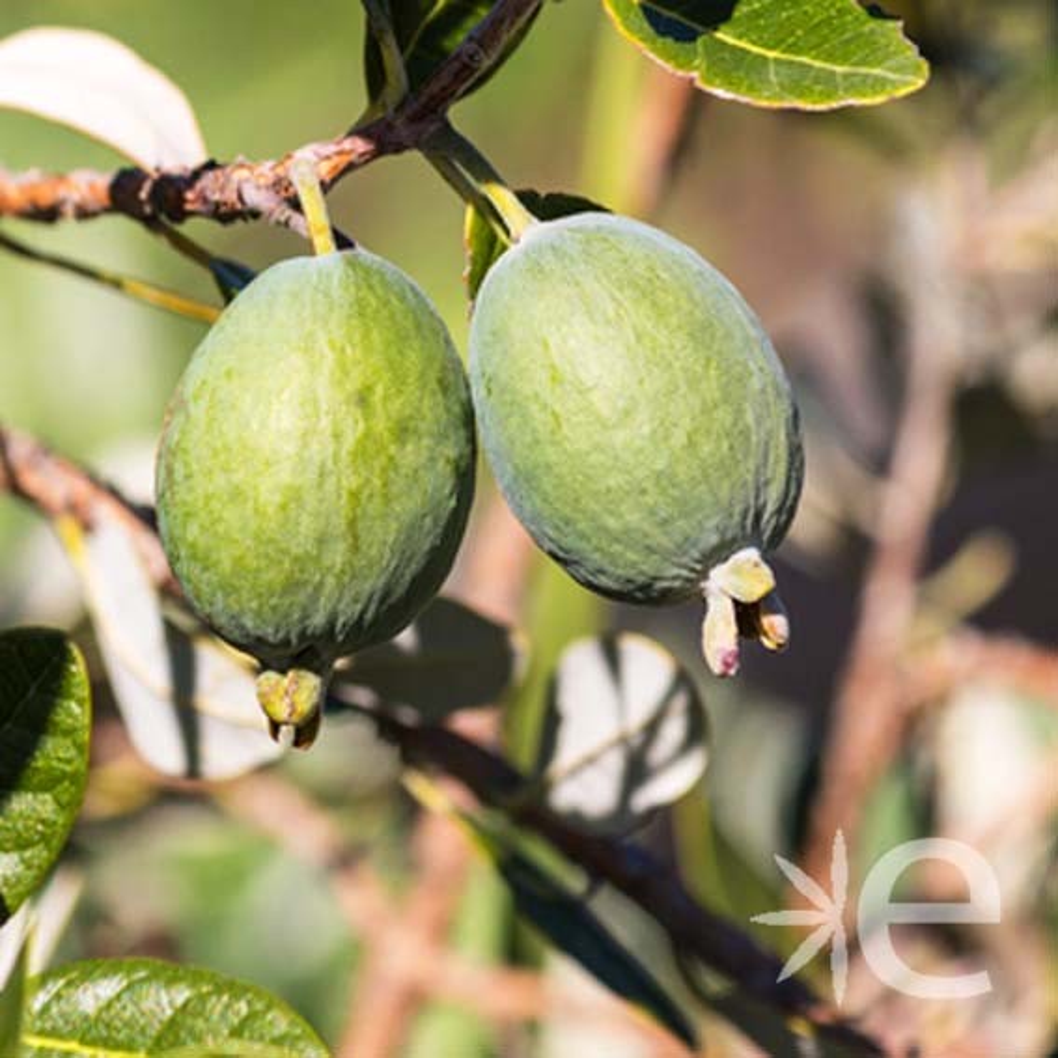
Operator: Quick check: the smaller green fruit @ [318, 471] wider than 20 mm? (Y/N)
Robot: Y
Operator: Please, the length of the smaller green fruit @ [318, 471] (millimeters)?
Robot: 58 mm
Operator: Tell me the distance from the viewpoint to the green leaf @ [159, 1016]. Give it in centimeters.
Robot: 31.9 cm
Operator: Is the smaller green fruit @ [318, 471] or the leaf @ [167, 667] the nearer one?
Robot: the smaller green fruit
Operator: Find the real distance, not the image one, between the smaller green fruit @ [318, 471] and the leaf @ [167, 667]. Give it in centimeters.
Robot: 9.9 cm
